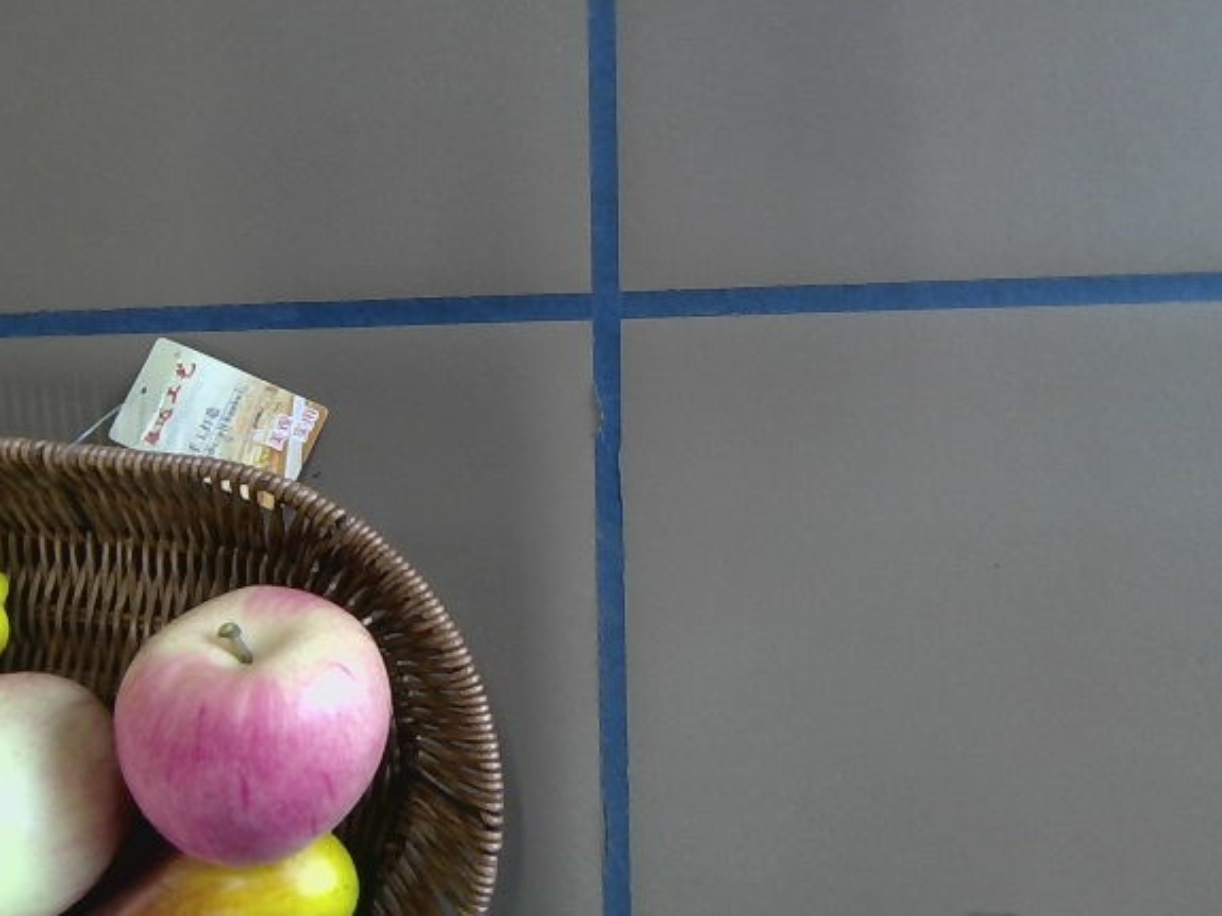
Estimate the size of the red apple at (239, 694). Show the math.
True size ≈ 7.9 cm
Opposite edges: (190, 612), (322, 833)
Apparent size = √((322 − 190)² + (833 − 612)²) = 257 px
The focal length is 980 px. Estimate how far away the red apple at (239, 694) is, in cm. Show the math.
Depth = focal length × true size ÷ apparent size = 980 × 7.9 ÷ 257 = 30.1 cm
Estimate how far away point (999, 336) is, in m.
0.346
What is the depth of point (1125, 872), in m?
0.343
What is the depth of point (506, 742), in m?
0.361
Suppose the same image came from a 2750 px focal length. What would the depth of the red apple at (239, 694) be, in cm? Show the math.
Depth = focal length × true size ÷ apparent size = 2750 × 7.9 ÷ 257 = 84.5 cm
